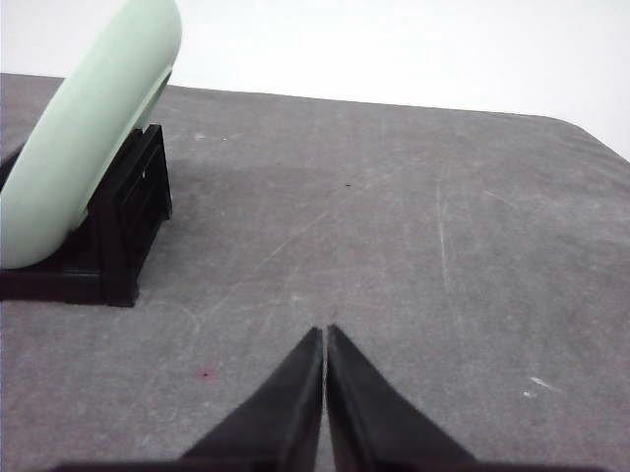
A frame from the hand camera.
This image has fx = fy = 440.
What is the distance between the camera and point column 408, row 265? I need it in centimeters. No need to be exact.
35 centimeters

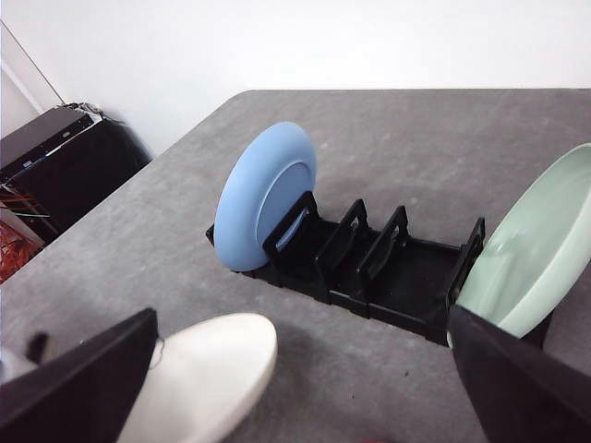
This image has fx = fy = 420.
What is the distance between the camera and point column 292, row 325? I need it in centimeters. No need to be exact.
49 centimeters

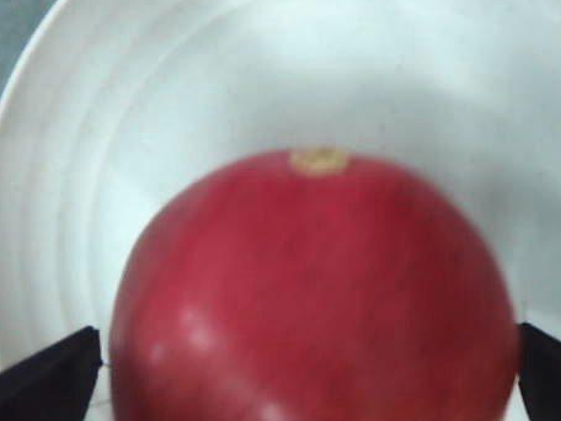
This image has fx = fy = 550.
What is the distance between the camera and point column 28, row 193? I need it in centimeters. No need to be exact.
15 centimeters

